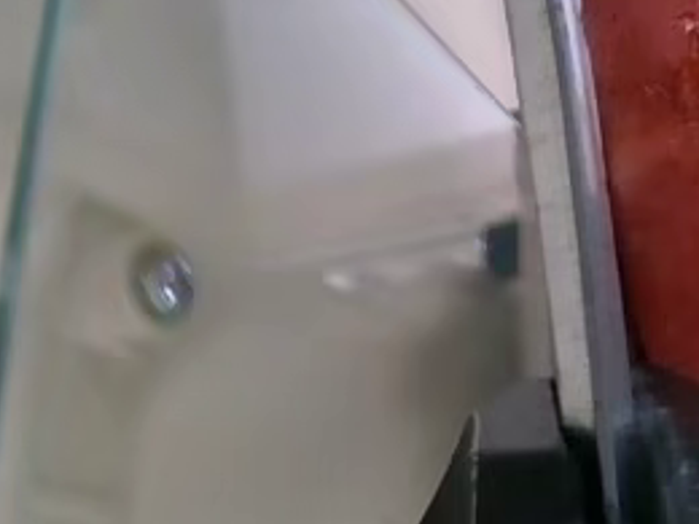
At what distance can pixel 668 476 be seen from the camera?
67 mm

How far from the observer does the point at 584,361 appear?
7.4 centimetres

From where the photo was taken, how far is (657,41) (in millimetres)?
94

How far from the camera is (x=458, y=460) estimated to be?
0.075m

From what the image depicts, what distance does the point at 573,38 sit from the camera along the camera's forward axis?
83mm

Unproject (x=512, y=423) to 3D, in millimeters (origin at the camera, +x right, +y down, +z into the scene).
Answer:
(12, 12, 78)

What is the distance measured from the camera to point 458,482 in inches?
2.85

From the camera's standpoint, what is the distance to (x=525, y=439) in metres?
0.074

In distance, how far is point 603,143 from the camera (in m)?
0.093

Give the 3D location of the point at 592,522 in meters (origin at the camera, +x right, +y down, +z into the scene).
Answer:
(0.017, 0.018, 0.071)

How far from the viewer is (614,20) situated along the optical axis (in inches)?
3.78
